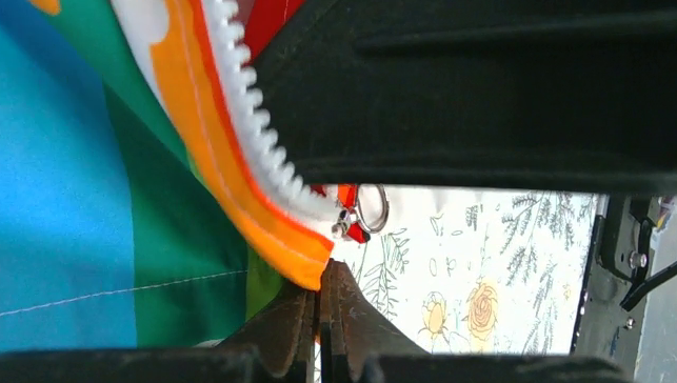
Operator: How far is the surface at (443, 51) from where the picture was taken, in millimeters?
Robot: 75 mm.
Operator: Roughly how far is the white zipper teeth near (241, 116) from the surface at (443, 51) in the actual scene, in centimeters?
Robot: 3.8 cm.
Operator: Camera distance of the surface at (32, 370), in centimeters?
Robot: 3.1 cm.
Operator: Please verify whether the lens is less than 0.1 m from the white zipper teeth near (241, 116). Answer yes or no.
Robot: Yes.
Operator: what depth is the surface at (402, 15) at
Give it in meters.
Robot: 0.075 m.
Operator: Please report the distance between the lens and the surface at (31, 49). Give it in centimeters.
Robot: 9.0 cm.
